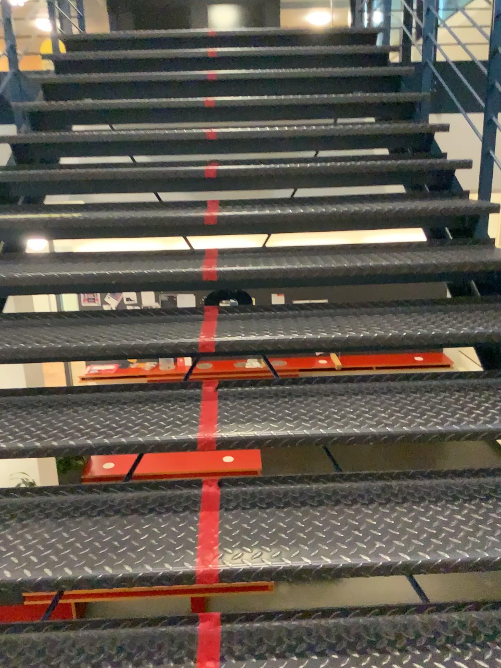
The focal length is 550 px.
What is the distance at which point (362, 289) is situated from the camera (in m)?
2.05

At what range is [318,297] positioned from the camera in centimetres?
203

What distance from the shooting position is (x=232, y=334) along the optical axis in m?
1.74

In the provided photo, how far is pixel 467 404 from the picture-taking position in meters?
1.55

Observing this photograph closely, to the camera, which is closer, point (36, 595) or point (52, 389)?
point (36, 595)

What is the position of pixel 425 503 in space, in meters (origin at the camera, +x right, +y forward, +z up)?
(0.45, 1.41, -0.45)

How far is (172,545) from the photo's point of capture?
127cm

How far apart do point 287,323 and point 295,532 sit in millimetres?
698

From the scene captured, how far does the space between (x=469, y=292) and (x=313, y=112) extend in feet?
4.44

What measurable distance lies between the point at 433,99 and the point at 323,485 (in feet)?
7.45

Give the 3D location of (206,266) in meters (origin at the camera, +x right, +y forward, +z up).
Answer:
(-0.16, 2.11, 0.23)

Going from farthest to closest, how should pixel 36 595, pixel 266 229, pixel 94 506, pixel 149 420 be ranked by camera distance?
1. pixel 266 229
2. pixel 149 420
3. pixel 94 506
4. pixel 36 595

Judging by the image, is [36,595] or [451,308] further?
[451,308]

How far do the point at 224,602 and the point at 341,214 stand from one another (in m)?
1.58

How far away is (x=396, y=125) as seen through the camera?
2826 millimetres

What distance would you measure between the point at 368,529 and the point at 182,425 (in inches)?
21.5

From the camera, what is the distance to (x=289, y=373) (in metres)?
1.75

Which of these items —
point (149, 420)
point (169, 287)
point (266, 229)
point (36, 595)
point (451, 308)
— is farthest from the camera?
point (266, 229)

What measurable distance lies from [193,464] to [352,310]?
30.4 inches

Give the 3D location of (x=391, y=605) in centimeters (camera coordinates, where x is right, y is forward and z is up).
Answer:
(33, 128, -65)

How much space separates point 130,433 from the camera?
148 cm

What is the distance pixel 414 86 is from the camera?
299 cm
